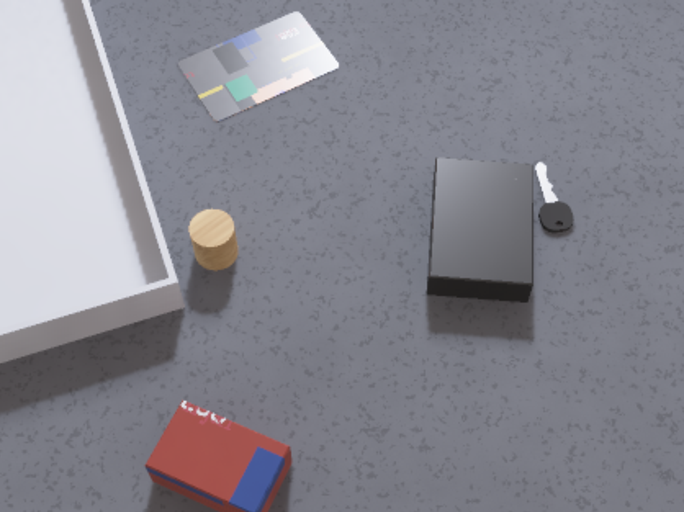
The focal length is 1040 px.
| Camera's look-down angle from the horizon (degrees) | 59 |
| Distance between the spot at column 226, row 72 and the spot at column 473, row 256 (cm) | 20 |
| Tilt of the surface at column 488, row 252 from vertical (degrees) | 90 |
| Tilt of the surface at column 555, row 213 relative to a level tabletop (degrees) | 1 |
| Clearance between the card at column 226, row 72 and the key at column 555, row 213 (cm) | 14 |
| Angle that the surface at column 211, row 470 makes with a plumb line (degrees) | 90 |
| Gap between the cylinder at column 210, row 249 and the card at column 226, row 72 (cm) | 8 |
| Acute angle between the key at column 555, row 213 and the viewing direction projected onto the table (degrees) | 9 |
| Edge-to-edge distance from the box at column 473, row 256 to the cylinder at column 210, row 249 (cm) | 11 |
